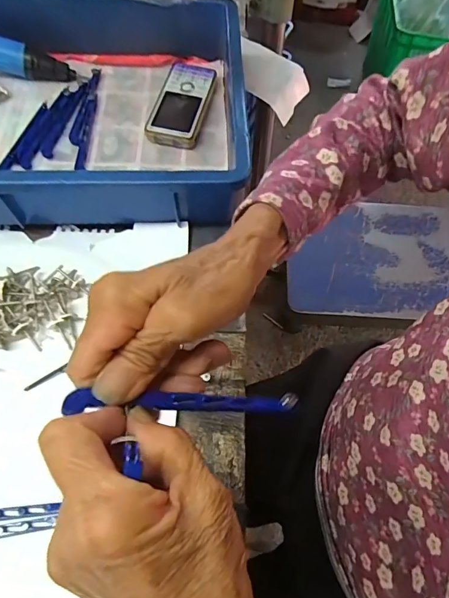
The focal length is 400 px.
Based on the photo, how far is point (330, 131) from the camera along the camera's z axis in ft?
0.866

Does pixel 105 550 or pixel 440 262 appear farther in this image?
pixel 440 262

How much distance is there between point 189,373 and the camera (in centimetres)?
20.7

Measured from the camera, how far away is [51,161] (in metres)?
0.467

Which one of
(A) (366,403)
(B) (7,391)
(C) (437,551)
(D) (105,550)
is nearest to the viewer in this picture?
(D) (105,550)

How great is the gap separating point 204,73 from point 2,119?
9.48 inches

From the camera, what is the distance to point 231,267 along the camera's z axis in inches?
7.72

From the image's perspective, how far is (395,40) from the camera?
4.549ft

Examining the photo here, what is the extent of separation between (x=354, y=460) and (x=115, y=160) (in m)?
0.394

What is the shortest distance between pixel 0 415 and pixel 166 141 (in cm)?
32.3

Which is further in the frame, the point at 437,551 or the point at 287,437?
the point at 287,437

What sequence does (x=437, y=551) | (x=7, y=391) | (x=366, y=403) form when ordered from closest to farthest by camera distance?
(x=437, y=551) < (x=366, y=403) < (x=7, y=391)

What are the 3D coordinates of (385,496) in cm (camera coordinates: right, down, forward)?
(10.7, 13.1, 24.7)

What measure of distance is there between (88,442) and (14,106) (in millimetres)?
502

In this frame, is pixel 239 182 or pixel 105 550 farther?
pixel 239 182

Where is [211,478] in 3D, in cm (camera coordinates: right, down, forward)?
(-0.5, 7.3, 15.7)

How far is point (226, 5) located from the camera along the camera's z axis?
50.0 cm

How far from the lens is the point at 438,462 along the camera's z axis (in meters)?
0.218

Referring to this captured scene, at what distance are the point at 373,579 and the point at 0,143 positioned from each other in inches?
21.87

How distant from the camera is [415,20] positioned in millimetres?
1569

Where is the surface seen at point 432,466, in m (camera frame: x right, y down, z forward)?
(0.125, 0.101, 0.223)

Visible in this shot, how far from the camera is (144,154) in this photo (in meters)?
0.476

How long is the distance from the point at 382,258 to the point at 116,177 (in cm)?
92.6
